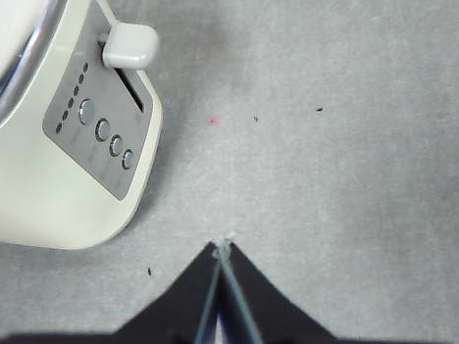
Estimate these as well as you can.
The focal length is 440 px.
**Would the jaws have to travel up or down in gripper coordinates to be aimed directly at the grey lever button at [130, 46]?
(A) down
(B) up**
B

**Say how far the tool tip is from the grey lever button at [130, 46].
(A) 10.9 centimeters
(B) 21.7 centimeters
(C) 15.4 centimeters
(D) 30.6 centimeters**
C

